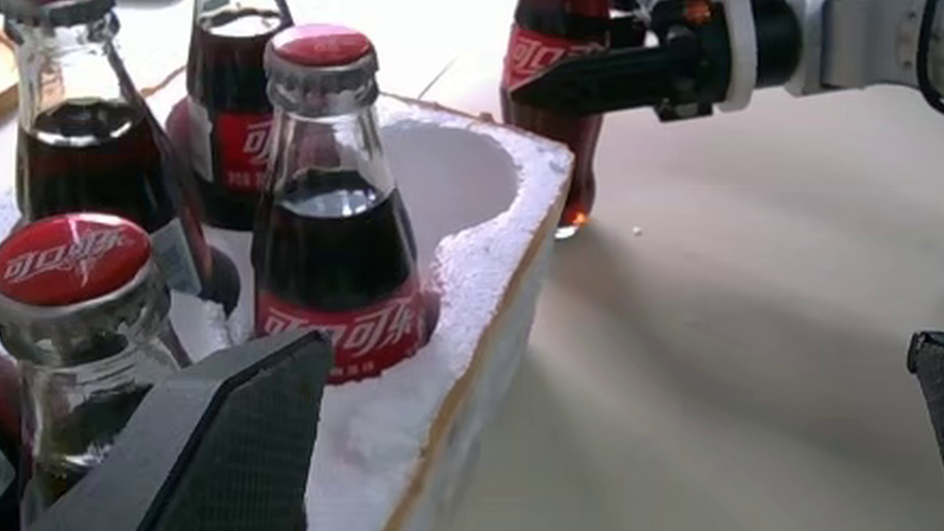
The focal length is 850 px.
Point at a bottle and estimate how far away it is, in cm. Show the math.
Position in the image: (97, 153)
Opposite edges: (15, 188), (157, 124)
Span in pixels = sqrt((157 - 15)^2 + (188 - 124)^2) = 156 px
Physical span: about 4.5 cm
Distance from the camera = focal length * physical span / span in pixels = 850 * 4.5 / 156 = 24.5 cm
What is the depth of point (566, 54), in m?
0.386
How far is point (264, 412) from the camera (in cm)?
8.2
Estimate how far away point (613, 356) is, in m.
0.389
